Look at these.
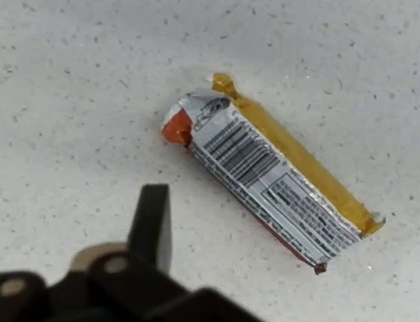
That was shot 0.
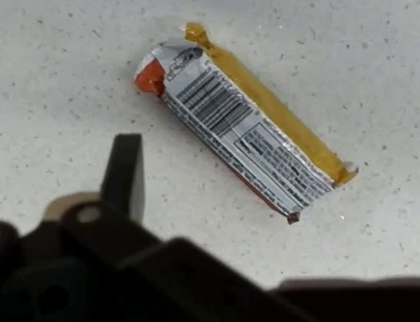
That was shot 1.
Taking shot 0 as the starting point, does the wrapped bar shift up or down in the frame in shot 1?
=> up
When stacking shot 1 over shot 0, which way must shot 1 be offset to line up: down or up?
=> down
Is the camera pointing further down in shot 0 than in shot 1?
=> no
